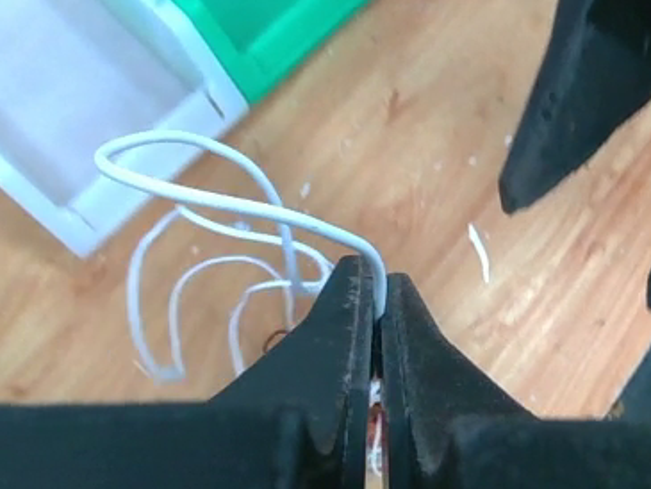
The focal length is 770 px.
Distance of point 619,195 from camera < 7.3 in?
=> no
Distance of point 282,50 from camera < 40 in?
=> yes
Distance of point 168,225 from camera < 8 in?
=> no
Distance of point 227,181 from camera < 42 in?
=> yes
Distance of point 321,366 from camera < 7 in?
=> yes
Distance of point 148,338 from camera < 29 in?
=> yes
